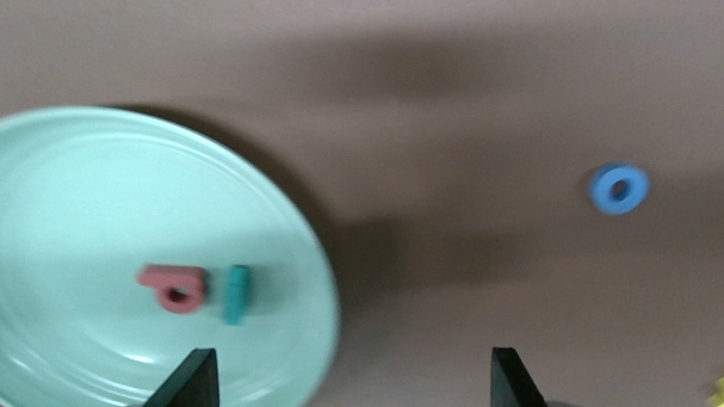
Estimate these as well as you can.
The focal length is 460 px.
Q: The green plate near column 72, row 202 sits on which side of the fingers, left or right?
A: In the photo, the green plate near column 72, row 202 is found to the left of the gripper.
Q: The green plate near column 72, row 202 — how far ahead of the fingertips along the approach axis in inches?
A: The remaining forward travel before the fingers are even with the green plate near column 72, row 202 is 2.4 inches.
